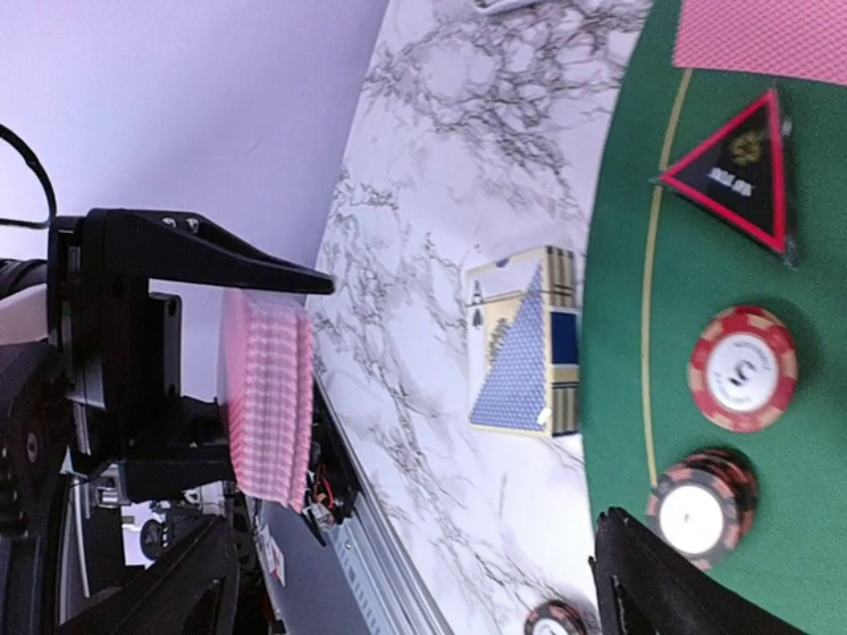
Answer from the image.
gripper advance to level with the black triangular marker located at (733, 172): 8 centimetres
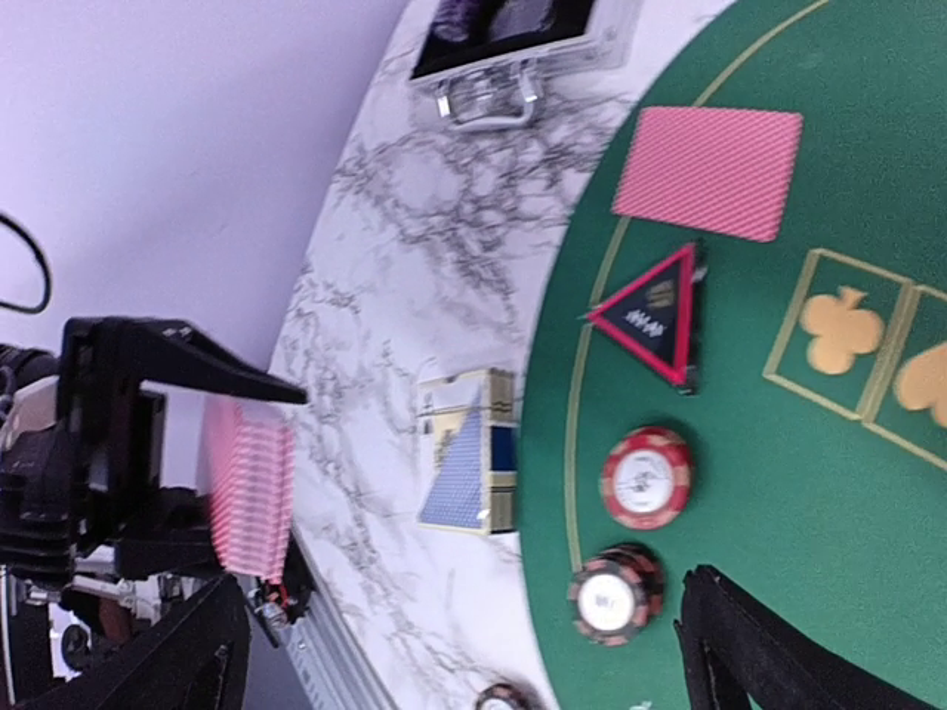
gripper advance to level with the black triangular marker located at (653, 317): 14 centimetres
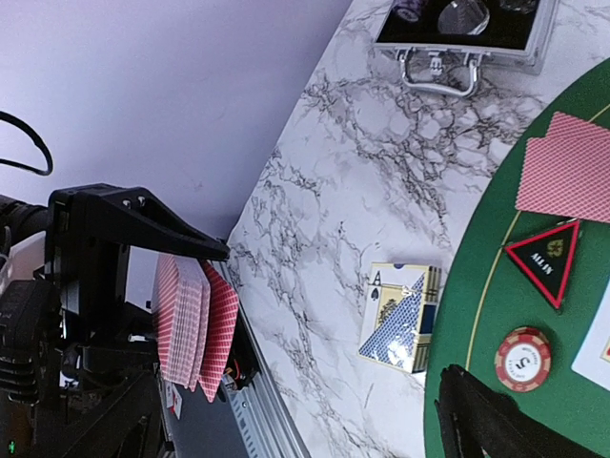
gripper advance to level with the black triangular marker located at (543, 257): 9 centimetres
